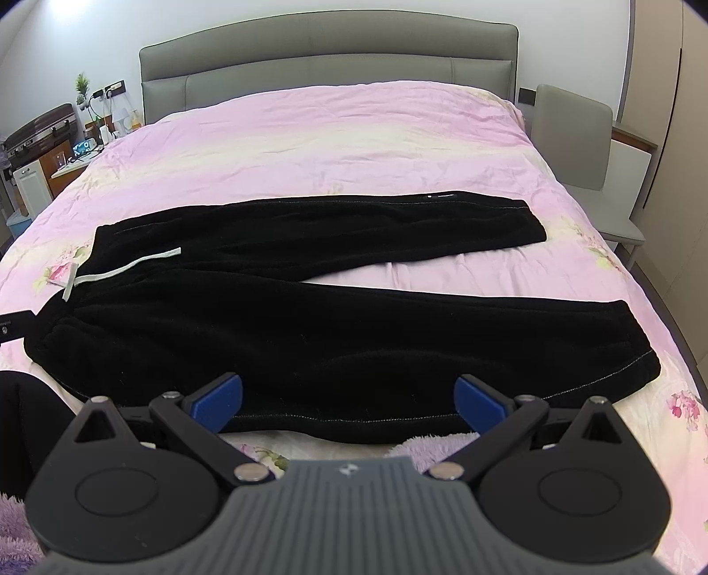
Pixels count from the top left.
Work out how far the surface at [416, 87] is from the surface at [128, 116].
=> 62.5 inches
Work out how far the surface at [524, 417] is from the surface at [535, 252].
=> 21.1 inches
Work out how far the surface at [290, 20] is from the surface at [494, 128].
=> 38.6 inches
